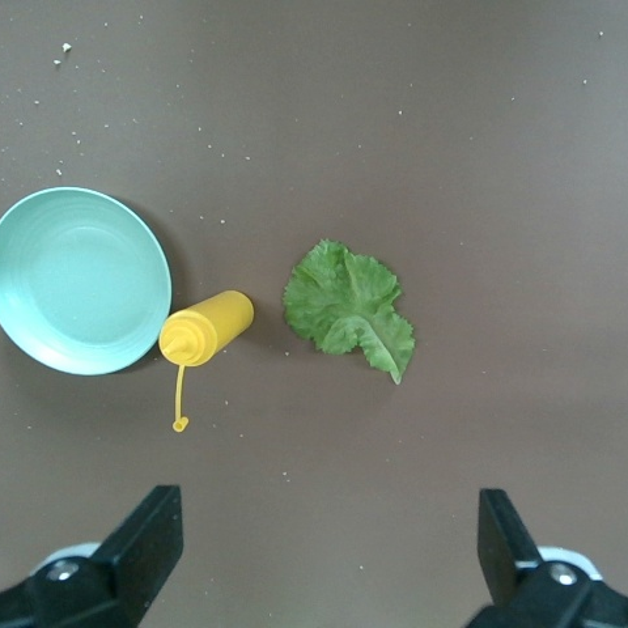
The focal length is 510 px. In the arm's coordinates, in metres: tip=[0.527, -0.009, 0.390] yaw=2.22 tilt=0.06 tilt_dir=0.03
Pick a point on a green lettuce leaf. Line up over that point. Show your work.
Green lettuce leaf: at (340, 293)
Spot straight below the gripper: (366, 313)
Error right in the image ≈ -0.028 m
Error up in the image ≈ 0.021 m
Image right, in the arm's axes = (cos(yaw), sin(yaw)) = (cos(2.22), sin(2.22)) = (-0.605, 0.797)
Image up, in the arm's axes = (-sin(yaw), cos(yaw)) = (-0.797, -0.605)
Move = error right × image right + error up × image up = -0.028 × (-0.605, 0.797) + 0.021 × (-0.797, -0.605) = (0.000, -0.035) m
Goal = tip + move = (0.527, -0.009) + (0.000, -0.035) = (0.527, -0.044) m
Distance to move = √(0.000² + (-0.035)²) = 0.035 m
Lined up already (within 0.02 m)? 0.035 ≥ 0.02, so no
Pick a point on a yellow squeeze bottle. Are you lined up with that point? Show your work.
Yellow squeeze bottle: at (195, 332)
Spot straight below the gripper: (366, 313)
Error right in the image ≈ -0.134 m
Error up in the image ≈ 0.007 m, after correcting for the viewing angle (in raw pixels, the point is below the landing spot)
Image right, in the arm's axes = (cos(yaw), sin(yaw)) = (cos(2.22), sin(2.22)) = (-0.605, 0.797)
Image up, in the arm's axes = (-sin(yaw), cos(yaw)) = (-0.797, -0.605)
Move = error right × image right + error up × image up = -0.134 × (-0.605, 0.797) + 0.007 × (-0.797, -0.605) = (0.075, -0.111) m
Goal = tip + move = (0.527, -0.009) + (0.075, -0.111) = (0.602, -0.120) m
Distance to move = √(0.075² + (-0.111)²) = 0.134 m
Lined up (within 0.02 m)? 0.134 ≥ 0.02, so no
